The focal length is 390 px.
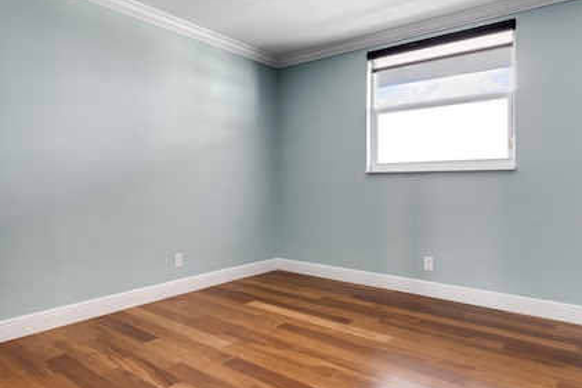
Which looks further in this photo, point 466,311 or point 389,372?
point 466,311

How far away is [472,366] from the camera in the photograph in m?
2.30

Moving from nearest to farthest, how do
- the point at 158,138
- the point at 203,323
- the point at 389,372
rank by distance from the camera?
the point at 389,372 → the point at 203,323 → the point at 158,138

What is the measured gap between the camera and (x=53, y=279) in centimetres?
271

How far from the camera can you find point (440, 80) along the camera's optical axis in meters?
3.67

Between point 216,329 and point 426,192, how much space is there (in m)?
2.22

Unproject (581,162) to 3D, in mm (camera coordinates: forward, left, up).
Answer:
(3019, -2109, 238)

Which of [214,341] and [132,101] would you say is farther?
[132,101]

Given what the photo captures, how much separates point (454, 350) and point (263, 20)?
3.00 meters

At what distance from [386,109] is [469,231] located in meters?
1.39

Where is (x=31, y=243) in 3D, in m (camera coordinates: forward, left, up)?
(2.58, 1.77, -0.34)

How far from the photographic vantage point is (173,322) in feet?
9.45

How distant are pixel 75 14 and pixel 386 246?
3.34 metres

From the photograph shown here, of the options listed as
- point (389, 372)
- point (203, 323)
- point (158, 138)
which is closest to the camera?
point (389, 372)

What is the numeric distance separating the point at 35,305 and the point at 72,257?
1.27 feet

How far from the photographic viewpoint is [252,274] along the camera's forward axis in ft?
14.4

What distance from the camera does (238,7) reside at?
325 centimetres

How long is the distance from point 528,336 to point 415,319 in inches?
28.0

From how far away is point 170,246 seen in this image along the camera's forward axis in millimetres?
3524

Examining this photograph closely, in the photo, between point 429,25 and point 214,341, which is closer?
point 214,341

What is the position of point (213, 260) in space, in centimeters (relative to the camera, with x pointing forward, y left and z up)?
(397, 79, -67)

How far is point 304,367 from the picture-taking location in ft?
7.29

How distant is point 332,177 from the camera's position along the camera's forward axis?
4.30 metres
